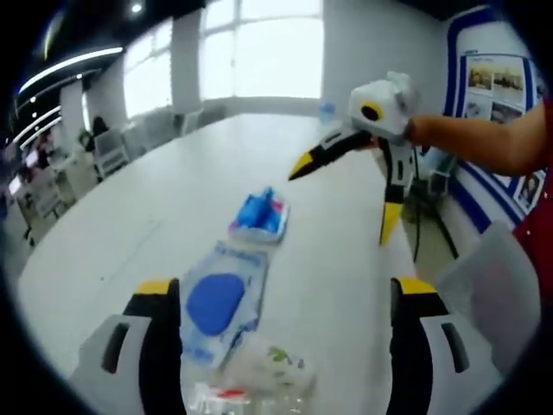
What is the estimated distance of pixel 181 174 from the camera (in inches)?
22.77

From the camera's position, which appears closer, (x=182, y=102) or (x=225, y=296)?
(x=225, y=296)

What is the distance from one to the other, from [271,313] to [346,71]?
7.733 feet

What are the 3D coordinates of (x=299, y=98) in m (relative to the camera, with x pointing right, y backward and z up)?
(0.193, -2.022, 1.303)

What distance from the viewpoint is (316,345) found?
0.188 meters

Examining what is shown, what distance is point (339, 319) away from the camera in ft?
0.719

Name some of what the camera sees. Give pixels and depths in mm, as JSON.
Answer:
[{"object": "blue round packet", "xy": [216, 303], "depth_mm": 224}, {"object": "white table", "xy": [130, 233], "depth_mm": 327}]

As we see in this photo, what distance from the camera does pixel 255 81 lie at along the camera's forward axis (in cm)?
202.2

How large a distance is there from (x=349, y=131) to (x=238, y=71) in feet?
8.319

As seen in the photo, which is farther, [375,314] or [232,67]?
[232,67]

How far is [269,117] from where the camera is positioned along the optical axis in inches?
61.39

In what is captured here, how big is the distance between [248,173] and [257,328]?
1.538 feet

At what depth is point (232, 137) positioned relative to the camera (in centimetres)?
95.3

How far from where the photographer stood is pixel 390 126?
17.2cm

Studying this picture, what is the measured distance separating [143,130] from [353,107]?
2.532m

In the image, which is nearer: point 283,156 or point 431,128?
point 431,128

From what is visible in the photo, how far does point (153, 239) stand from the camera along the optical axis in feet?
1.060

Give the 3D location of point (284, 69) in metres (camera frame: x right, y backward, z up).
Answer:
(0.010, -1.848, 1.670)
